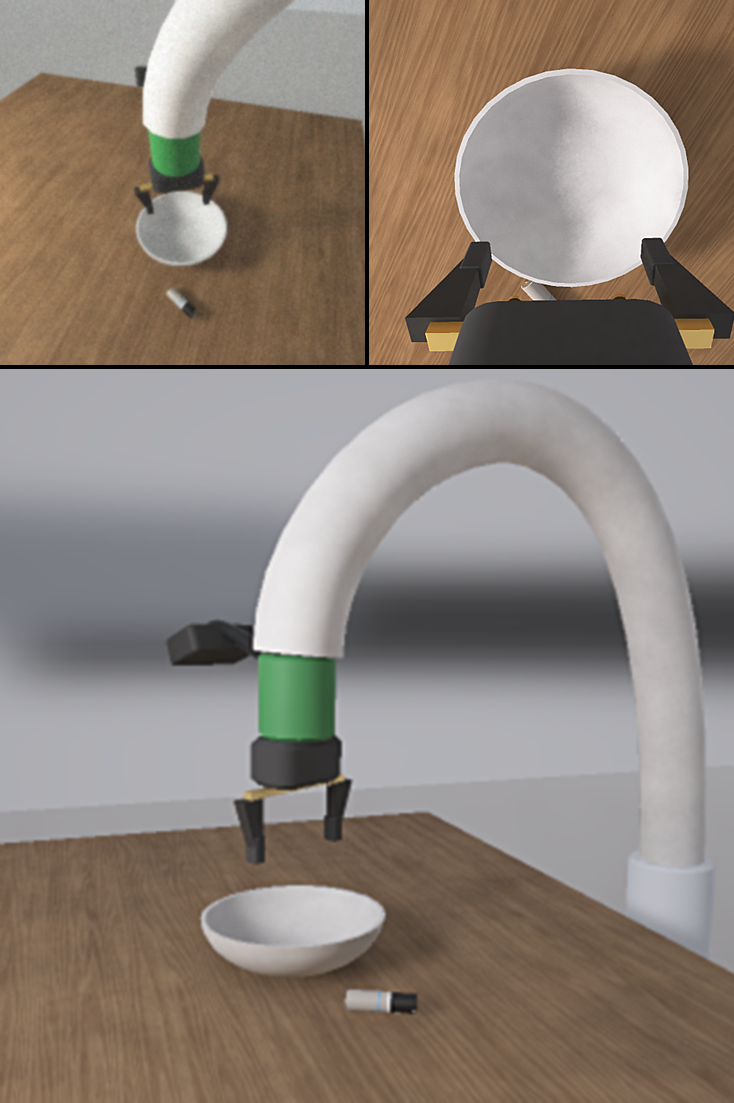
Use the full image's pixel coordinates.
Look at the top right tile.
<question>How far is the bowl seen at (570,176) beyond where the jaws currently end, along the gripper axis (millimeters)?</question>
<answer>The bowl seen at (570,176): 92 millimeters.</answer>
